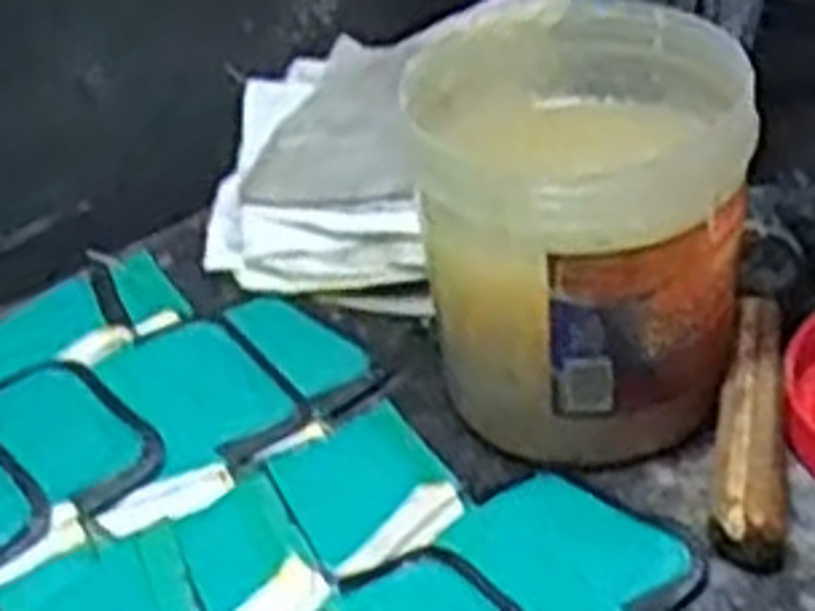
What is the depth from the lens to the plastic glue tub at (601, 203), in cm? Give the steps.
Opposite edges: (584, 0), (584, 466)
True span across the line of sight: about 17.1 cm
Span in the image = 466 - 0 = 466 px
Focal length: about 1580 px
Distance from the camera = focal length * true span / span in the image = 1580 * 17.1 / 466 = 58.0 cm
